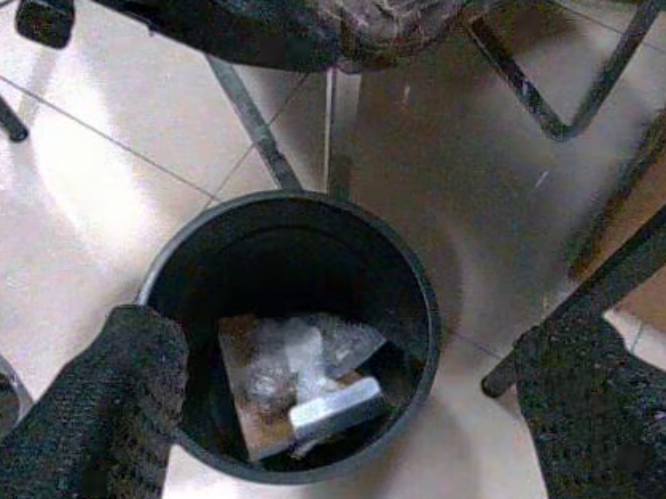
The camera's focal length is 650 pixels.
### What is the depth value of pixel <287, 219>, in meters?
0.59 meters

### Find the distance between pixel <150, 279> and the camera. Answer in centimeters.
52 centimeters

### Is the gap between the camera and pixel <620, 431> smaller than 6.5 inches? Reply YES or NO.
YES

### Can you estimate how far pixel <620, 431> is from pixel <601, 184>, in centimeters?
84 centimeters

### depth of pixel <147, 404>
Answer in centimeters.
8 centimeters

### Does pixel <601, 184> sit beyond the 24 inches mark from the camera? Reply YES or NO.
YES

